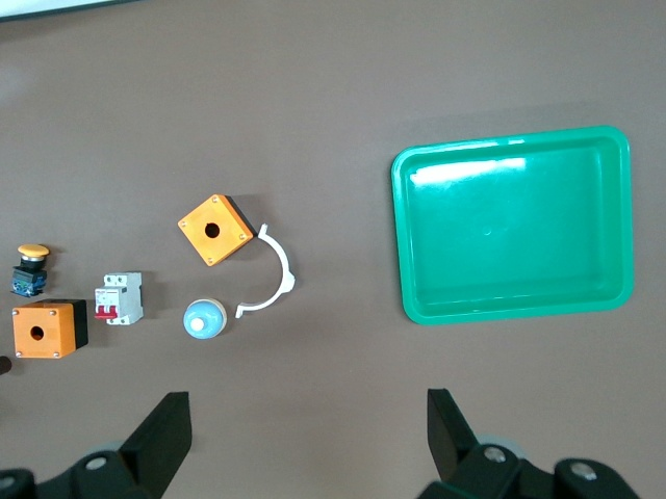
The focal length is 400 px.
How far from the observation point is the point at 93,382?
0.67 m

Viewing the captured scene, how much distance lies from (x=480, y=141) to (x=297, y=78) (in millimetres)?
284

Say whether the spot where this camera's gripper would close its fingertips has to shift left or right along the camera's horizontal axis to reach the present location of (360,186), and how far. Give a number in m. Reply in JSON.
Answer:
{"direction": "right", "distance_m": 0.049}

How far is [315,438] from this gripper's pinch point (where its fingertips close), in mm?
554

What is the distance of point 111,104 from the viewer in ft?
2.04

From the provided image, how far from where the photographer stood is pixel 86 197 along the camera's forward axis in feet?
2.10

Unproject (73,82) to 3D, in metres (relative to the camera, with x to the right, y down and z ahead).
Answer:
(-0.408, -0.263, 0.621)

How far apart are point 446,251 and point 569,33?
355 mm

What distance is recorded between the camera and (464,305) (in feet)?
2.00

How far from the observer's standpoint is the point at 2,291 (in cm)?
66.5

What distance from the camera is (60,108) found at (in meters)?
0.63

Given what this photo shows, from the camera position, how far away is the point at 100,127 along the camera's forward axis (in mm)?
626

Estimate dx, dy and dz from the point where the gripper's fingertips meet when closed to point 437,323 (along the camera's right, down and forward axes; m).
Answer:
(0.163, 0.049, 0.435)

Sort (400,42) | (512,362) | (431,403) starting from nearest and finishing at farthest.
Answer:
(431,403) < (400,42) < (512,362)

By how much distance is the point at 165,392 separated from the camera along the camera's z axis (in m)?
0.67

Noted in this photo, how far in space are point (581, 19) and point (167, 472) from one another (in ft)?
2.36

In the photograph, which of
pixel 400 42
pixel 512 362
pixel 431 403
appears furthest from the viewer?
pixel 512 362

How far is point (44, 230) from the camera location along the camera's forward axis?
2.130ft

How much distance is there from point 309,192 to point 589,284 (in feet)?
1.47

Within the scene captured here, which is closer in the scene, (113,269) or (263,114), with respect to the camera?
(263,114)

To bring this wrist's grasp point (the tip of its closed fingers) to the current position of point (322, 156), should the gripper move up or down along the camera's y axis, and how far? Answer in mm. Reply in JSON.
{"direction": "up", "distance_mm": 203}

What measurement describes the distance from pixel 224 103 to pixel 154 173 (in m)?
0.15

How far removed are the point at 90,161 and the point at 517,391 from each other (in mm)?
767

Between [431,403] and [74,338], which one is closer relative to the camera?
[431,403]

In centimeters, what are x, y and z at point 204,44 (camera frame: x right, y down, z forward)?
(-19.8, -31.3, 60.3)

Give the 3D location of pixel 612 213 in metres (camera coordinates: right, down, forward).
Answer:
(0.401, -0.054, 0.577)

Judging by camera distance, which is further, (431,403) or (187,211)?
(187,211)
